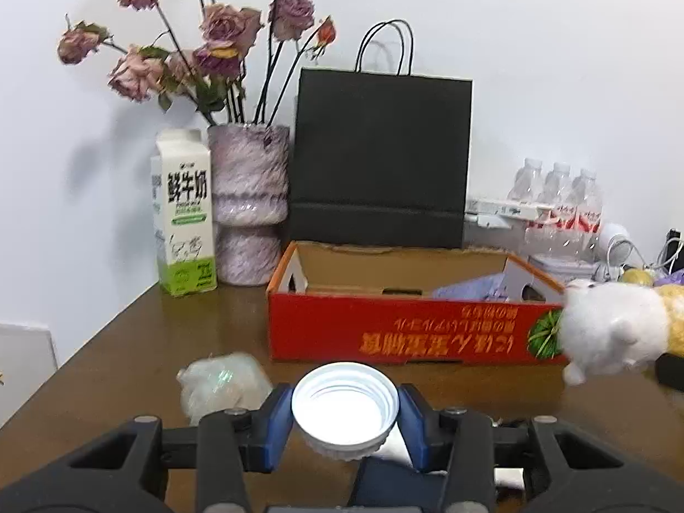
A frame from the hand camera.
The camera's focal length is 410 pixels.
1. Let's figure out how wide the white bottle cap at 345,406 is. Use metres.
0.034 m
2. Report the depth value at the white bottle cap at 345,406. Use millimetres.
134 mm
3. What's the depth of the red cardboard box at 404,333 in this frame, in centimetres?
37.9 cm
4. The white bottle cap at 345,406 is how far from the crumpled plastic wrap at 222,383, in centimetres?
14.5 cm
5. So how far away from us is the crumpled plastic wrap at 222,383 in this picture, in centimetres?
25.3 cm
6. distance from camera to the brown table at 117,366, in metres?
0.353 m
